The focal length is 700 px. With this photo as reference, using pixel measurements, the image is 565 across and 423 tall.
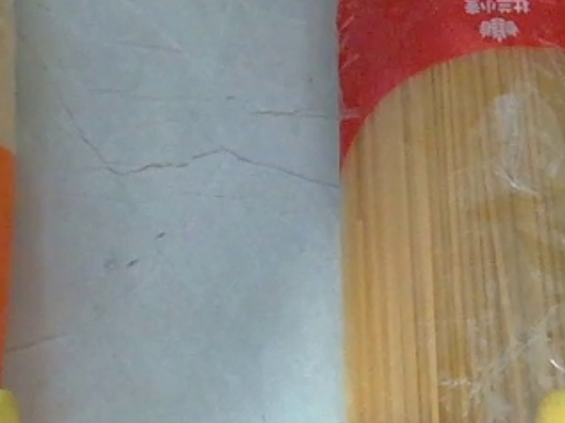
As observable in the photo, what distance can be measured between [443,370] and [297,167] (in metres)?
0.08

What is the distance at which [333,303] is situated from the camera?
0.712 ft

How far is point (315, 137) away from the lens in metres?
0.23

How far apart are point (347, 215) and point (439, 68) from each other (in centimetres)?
5.1

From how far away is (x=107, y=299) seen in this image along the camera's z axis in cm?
21.1

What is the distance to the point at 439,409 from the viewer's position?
186 mm

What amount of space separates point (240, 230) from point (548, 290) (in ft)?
0.30

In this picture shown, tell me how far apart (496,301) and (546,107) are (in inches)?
2.26

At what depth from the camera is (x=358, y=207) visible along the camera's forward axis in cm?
20.7

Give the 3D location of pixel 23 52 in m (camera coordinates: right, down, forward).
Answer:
(-0.084, -0.051, 0.221)

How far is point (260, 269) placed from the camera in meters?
0.22

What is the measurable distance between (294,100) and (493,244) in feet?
0.26

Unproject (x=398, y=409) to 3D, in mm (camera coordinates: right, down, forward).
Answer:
(31, 53, 191)

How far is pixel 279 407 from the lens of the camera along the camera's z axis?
21.0cm

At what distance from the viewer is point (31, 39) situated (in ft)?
0.73

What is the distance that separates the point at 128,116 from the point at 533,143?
0.403ft

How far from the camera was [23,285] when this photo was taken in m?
0.21

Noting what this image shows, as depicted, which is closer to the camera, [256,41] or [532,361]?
[532,361]

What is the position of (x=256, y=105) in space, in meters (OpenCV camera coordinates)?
(-0.008, -0.035, 0.225)
